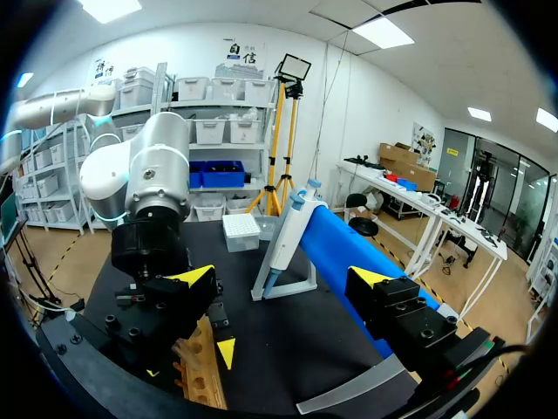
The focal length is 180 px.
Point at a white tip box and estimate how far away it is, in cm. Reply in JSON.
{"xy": [240, 231], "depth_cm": 53.8}
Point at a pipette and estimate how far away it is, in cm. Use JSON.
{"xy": [292, 226], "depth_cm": 24.8}
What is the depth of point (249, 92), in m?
1.50
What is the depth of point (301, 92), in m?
1.64
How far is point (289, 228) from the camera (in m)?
0.25
